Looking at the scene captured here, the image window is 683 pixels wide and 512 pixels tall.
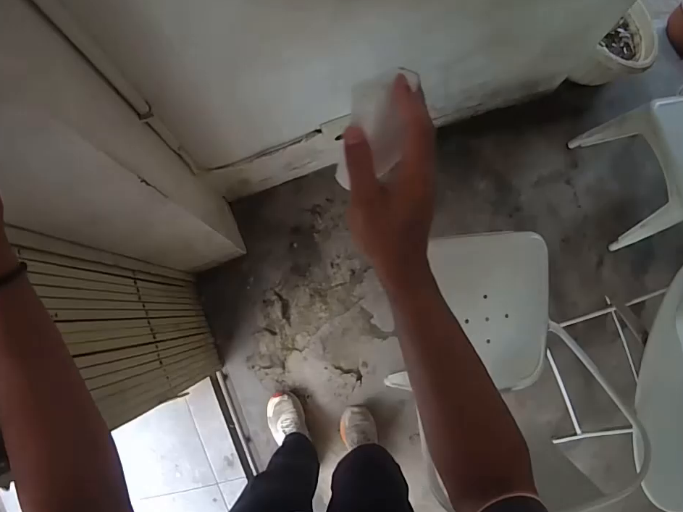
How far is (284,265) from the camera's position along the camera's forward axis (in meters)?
1.441

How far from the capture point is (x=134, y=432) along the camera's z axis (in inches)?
51.46

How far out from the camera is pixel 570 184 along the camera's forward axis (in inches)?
60.15

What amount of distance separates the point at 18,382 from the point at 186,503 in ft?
4.460

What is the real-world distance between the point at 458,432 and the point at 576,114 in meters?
1.628

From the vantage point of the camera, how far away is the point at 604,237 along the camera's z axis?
59.82 inches

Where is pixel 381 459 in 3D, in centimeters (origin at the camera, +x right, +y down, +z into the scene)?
(9.7, 42.4, 87.6)

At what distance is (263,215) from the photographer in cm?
145.6

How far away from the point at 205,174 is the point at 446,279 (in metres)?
0.651

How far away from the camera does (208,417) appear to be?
1.346 metres

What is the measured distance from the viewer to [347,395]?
1379 mm

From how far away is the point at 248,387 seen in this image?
1.363 meters

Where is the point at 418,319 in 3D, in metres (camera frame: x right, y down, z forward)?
(0.064, 0.052, 0.366)

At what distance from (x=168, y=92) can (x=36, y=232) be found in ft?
1.021

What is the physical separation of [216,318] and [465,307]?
2.581 feet

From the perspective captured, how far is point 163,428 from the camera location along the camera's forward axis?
4.353 feet

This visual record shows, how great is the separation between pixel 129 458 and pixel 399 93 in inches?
57.37

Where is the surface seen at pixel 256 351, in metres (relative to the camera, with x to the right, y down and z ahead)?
(-0.268, 0.304, 1.390)
